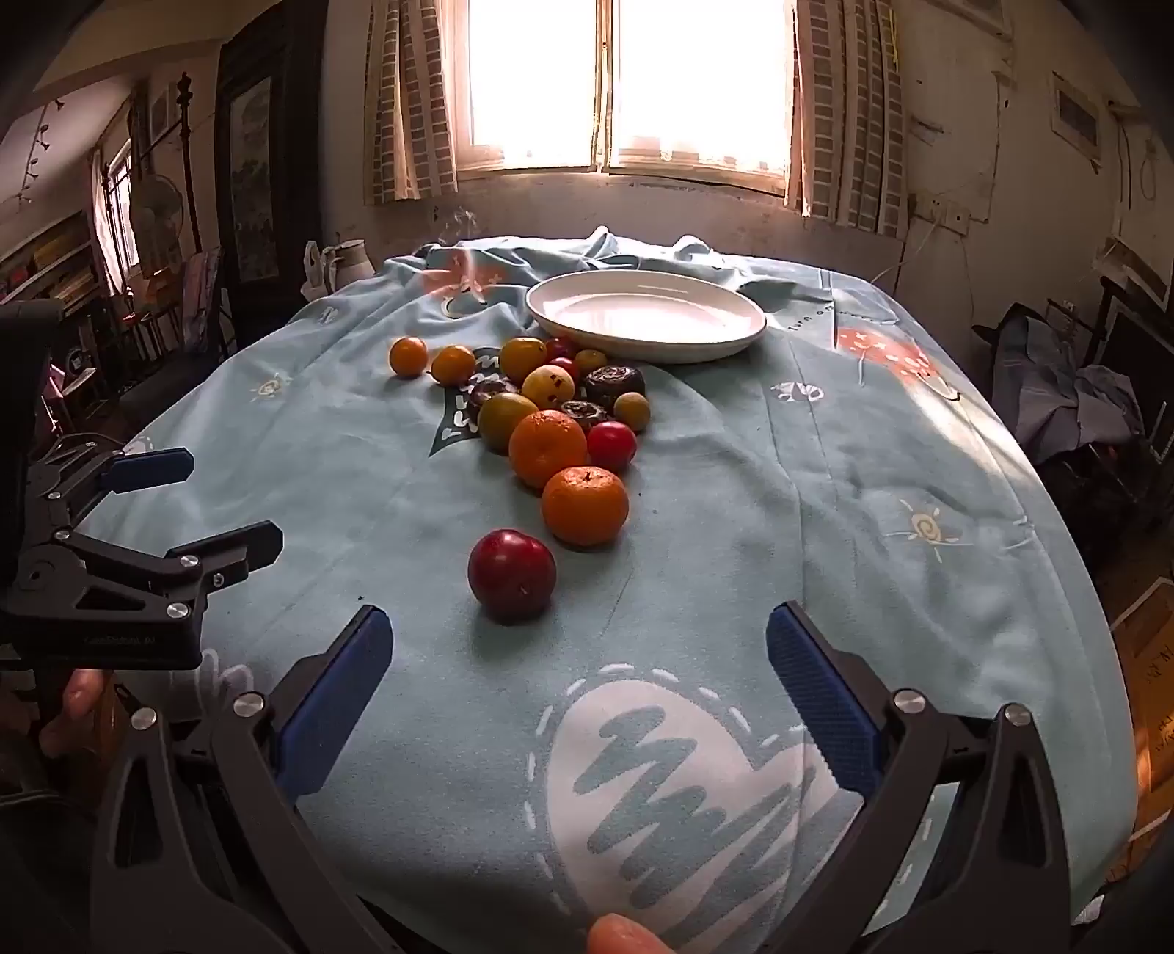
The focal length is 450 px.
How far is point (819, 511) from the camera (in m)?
0.221
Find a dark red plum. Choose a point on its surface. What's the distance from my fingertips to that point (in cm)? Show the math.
Where the fingertips would meet: at (585, 603), depth ≈ 12.9 cm
Dark red plum: at (512, 574), depth ≈ 18.6 cm
Ahead = object depth - fingertip depth = 18.6 - 12.9 = 5.7 cm
Right of the fingertips ≈ -3.0 cm
Down from the fingertips ≈ 0.4 cm
Distance = √(ahead² + right² + down²) = √(5.7² + (-3.0)² + 0.4²) = 6.5 cm
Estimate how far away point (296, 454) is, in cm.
29.9
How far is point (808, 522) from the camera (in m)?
0.215
